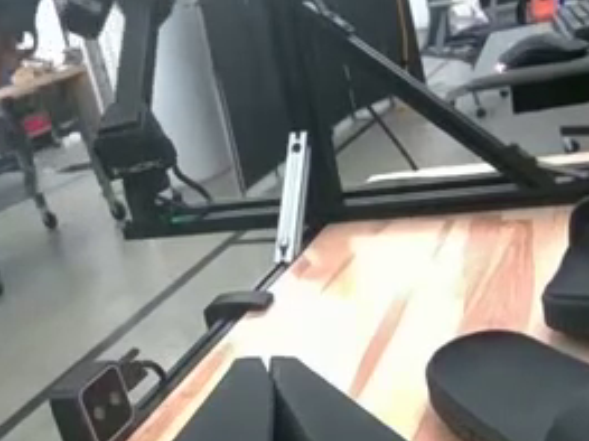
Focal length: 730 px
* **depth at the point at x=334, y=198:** 83.2 centimeters
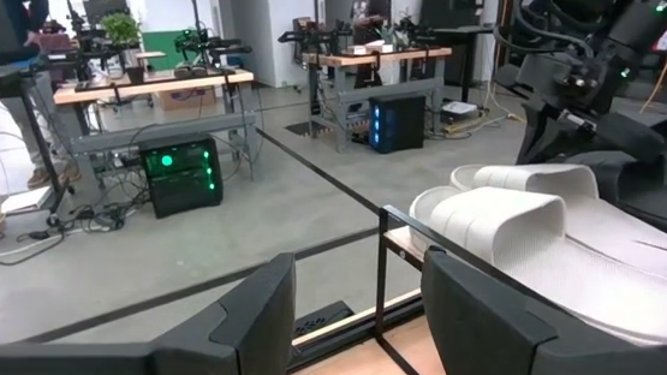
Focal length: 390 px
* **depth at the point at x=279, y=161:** 365.6 centimeters
